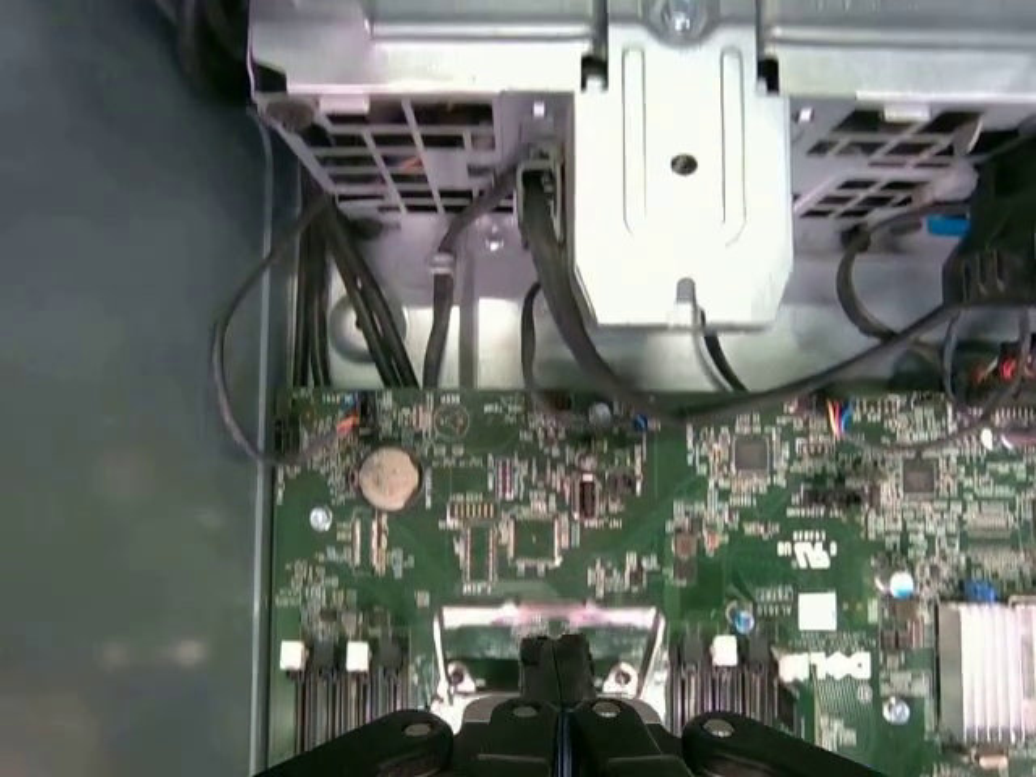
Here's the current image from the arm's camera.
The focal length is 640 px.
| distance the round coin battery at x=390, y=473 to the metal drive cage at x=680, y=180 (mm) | 129 |
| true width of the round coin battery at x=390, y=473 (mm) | 22 |
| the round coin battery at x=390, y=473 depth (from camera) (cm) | 21.3 |
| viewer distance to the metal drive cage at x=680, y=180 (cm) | 14.2 |
